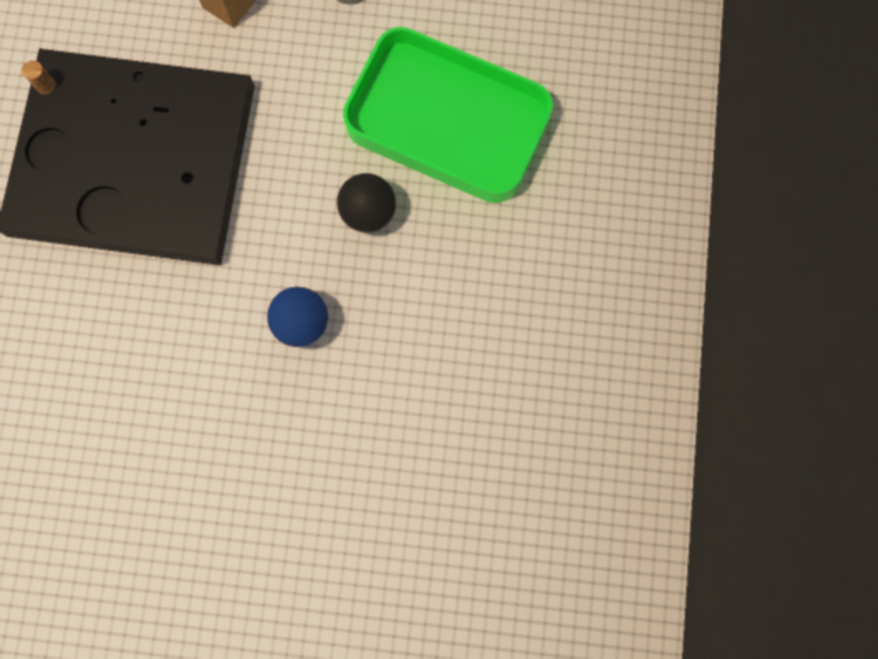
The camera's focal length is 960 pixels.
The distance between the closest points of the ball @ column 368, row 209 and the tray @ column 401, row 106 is 3.0 centimetres.
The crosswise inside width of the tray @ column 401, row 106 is 11.5 centimetres.
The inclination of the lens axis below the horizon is 79°.
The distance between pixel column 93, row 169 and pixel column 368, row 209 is 27.3 centimetres.
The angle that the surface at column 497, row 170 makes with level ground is 0°.
